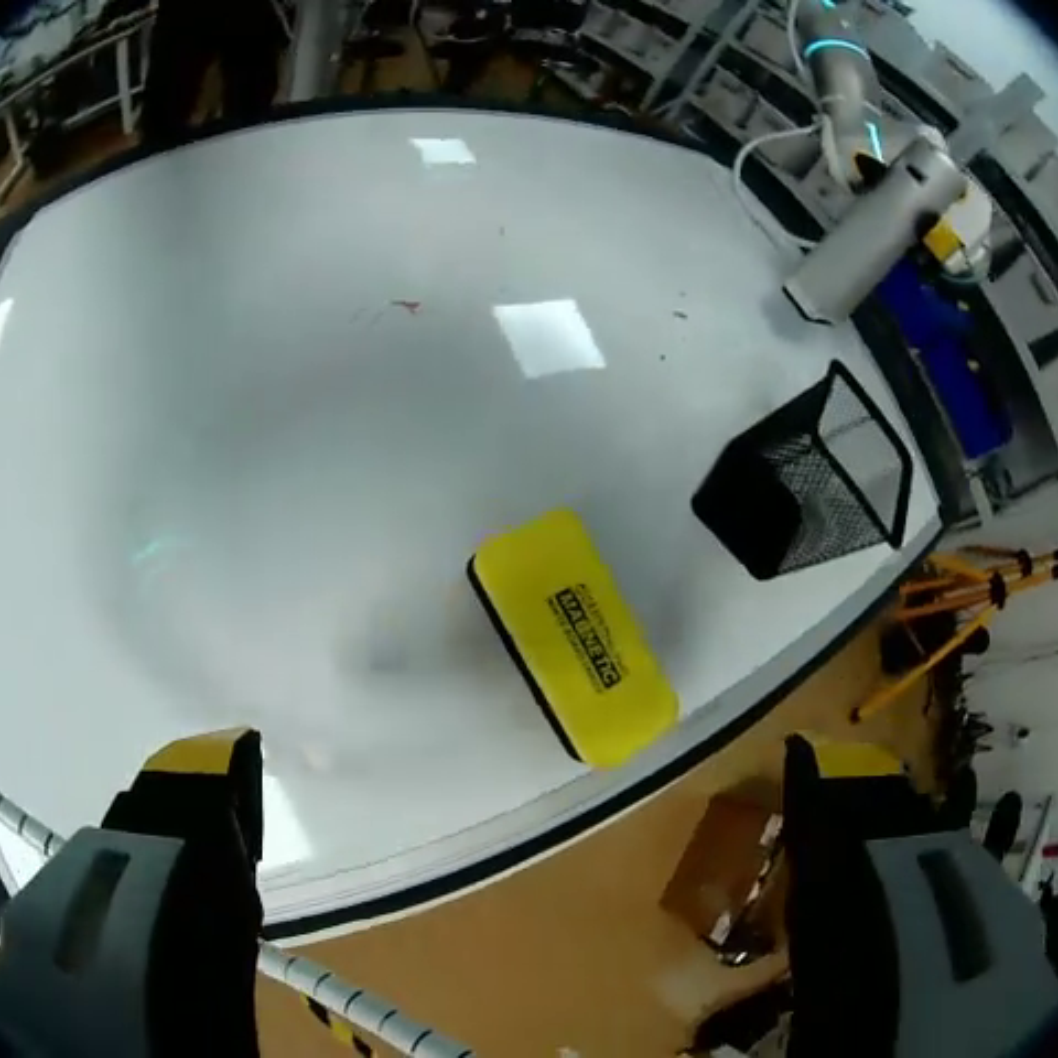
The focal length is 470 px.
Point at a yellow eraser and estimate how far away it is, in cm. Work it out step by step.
Position in the image: (543, 583)
Endpoints: (520, 669), (631, 610)
Size in the image = √((631 − 520)² + (669 − 610)²) = 126 px
Physical size ≈ 5.4 cm
Depth = focal length × physical size / size in the image = 470 × 5.4 / 126 = 20.1 cm
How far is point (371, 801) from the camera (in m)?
0.167
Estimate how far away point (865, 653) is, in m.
1.323
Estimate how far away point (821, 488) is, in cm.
18.7
